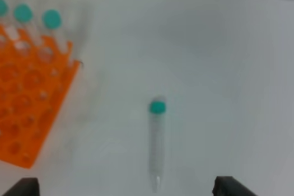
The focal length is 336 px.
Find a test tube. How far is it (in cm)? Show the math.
Pixel: (157, 141)
Edges: (157, 97), (157, 191)
Span in the image = 191 - 97 = 94 px
True span: about 12.7 cm
Depth = focal length * true span / span in the image = 336 * 12.7 / 94 = 45.4 cm
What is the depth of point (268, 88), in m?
0.456
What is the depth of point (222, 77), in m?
0.468
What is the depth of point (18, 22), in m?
0.399
